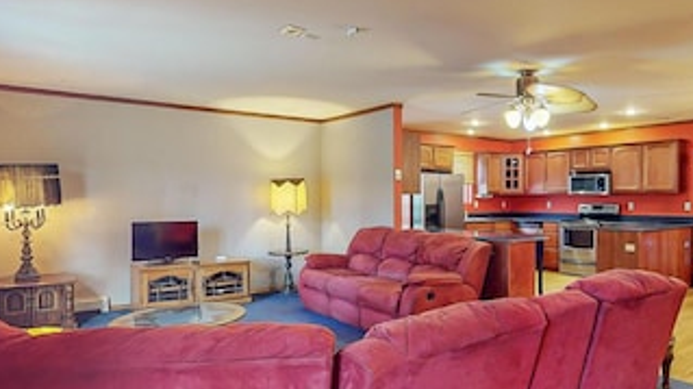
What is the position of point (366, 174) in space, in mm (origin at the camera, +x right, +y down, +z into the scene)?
(323, -248, 6645)

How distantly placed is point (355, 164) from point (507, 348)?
16.7ft

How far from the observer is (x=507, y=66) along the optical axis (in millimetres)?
4130

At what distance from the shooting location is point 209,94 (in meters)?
5.92

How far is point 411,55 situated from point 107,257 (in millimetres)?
4198

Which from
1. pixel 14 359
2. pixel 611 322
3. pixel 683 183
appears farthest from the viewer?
pixel 683 183

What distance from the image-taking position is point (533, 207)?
9122 mm

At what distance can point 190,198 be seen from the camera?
6.75 m

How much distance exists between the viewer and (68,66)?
4858 mm

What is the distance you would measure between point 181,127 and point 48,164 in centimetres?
137

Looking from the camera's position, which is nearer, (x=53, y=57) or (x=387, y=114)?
(x=53, y=57)

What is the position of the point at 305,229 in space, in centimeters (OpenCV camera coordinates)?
(-48, 49, 754)

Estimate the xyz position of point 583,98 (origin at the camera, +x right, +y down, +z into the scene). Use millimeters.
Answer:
(1921, -773, 3907)

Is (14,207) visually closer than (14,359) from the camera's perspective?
No

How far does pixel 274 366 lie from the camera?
5.09 ft

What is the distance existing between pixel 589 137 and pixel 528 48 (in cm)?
514

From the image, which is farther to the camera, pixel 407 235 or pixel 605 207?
pixel 605 207

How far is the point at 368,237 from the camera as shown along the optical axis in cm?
604

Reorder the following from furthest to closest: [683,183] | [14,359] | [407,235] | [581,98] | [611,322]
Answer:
[683,183]
[407,235]
[581,98]
[611,322]
[14,359]

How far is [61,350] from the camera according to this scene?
161 centimetres

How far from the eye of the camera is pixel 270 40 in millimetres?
3765

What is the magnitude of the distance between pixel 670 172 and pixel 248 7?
619cm

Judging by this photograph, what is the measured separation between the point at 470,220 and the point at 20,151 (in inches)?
239
